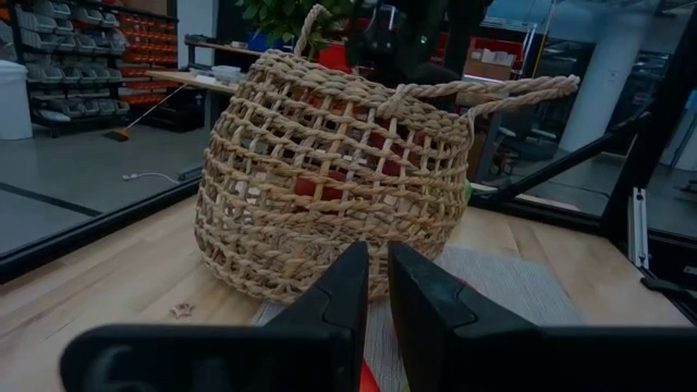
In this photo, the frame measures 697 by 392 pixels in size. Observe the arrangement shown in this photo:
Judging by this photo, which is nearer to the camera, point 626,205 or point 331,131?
point 331,131

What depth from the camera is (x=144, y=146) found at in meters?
3.421

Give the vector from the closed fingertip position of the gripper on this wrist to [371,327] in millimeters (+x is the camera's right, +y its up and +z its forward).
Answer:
(9, -100, 220)

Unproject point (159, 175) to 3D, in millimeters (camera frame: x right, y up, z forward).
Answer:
(-1527, 187, 2795)

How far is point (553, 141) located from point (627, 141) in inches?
185.01

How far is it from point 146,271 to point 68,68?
13.712 ft

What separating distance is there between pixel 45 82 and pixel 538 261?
424.5 cm

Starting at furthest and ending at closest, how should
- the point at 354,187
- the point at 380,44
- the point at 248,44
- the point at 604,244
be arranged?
the point at 248,44 → the point at 604,244 → the point at 380,44 → the point at 354,187

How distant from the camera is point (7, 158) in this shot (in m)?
2.687

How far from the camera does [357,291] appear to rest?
7.2 centimetres

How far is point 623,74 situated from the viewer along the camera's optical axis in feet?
14.775

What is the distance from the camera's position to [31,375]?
24.9 centimetres

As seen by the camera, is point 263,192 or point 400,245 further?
point 263,192

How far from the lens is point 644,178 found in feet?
2.128

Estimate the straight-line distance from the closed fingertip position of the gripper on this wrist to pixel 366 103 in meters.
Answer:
0.172

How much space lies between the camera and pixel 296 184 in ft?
0.895

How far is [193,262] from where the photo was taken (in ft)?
1.323

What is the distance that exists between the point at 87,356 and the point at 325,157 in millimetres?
229

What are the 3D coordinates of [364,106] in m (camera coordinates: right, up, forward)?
(0.010, 0.069, 0.261)

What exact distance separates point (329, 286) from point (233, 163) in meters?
0.234

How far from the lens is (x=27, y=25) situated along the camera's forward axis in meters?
2.975

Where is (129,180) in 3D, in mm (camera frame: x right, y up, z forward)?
(-1681, 145, 2648)

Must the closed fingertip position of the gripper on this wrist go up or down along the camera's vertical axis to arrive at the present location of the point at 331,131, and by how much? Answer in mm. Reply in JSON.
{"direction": "up", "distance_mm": 70}

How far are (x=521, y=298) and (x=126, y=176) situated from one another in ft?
9.715

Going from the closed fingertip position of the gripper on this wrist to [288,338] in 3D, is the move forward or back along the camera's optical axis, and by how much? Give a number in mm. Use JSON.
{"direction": "back", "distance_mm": 74}

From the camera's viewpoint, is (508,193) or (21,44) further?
(21,44)

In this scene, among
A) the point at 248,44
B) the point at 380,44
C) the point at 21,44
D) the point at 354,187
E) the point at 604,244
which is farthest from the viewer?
the point at 248,44
